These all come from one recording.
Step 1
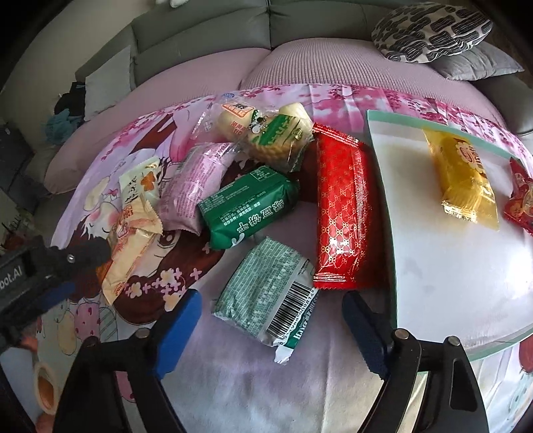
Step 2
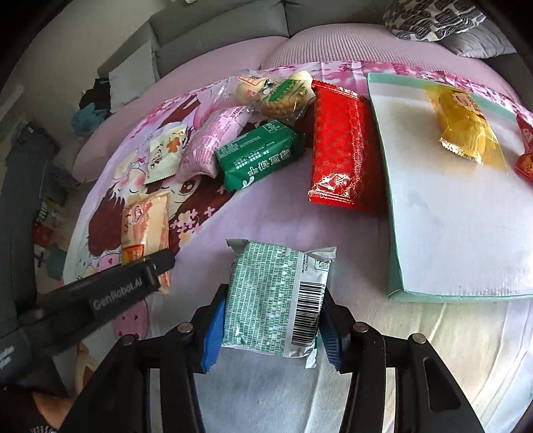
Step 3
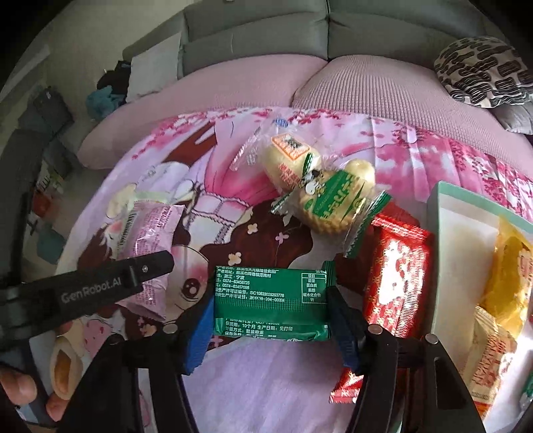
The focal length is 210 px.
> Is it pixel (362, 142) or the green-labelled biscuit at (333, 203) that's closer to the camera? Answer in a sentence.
The green-labelled biscuit at (333, 203) sits closer.
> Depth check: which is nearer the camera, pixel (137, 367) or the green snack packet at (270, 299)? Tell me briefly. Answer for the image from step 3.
Should be pixel (137, 367).
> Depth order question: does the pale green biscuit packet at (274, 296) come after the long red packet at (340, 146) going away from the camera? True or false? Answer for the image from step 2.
false
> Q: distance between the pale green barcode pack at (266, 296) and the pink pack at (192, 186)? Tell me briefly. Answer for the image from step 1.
10.6 cm or so.
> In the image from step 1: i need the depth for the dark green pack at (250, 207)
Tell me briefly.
Depth: 14.0 cm.
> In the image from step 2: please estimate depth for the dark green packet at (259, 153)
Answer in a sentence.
It's 15.2 cm away.
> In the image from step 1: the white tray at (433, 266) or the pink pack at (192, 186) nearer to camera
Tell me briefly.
Looks like the white tray.
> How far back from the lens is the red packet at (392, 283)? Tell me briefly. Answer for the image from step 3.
Roughly 10.1 cm.
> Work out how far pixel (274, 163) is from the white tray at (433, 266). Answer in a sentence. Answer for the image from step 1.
That's roughly 15.3 cm.
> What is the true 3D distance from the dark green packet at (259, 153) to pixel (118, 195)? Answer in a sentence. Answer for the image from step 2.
They're about 24.3 cm apart.
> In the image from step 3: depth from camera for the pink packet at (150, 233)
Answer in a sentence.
It's about 14.1 cm away.
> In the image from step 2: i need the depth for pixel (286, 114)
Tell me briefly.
Approximately 16.6 cm.
